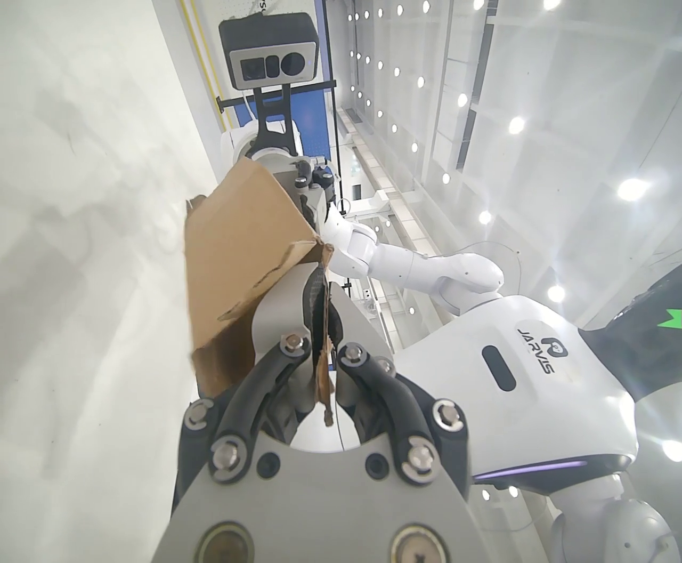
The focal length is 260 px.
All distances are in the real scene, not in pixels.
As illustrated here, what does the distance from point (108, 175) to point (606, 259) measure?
4.816m

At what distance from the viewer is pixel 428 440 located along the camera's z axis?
0.063m

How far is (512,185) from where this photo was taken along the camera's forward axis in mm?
4035

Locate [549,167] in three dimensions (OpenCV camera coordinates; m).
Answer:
(3.196, -1.704, 3.445)

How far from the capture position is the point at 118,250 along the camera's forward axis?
0.852ft

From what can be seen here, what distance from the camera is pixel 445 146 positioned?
516.0cm

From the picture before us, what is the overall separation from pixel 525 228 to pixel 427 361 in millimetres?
4814

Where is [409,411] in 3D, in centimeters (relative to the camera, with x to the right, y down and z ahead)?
(2.3, 3.4, 6.9)

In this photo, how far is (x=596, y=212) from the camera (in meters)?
3.047

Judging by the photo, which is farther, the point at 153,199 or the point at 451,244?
the point at 451,244

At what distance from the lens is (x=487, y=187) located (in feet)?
14.765

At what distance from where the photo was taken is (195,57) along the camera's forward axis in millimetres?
2160

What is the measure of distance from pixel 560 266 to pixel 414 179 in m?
3.713

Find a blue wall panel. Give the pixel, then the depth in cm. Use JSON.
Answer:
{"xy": [319, 122], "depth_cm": 263.5}

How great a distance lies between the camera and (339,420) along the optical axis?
1.359 ft

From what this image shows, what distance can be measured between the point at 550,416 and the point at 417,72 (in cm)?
691.5

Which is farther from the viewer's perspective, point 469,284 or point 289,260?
point 469,284

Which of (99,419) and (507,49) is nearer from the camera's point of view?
(99,419)
